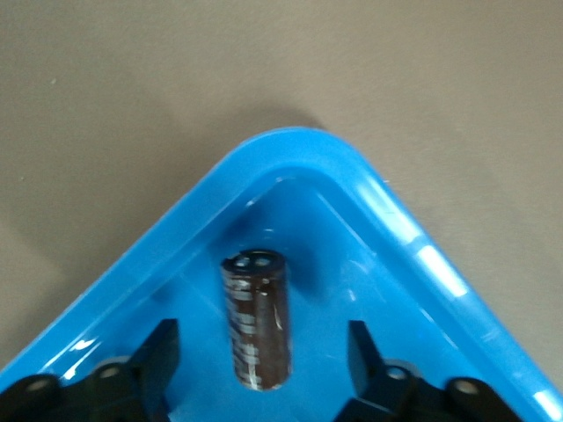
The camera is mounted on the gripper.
Input: In this image, is the electrolytic capacitor narrower than 50 mm? Answer yes or no.
Output: Yes
Input: The electrolytic capacitor: how long? Answer in a sentence.
Output: It comes to about 67 mm.
Input: Quick one: depth of the electrolytic capacitor? Tell me briefly.
Output: Depth: 154 mm.
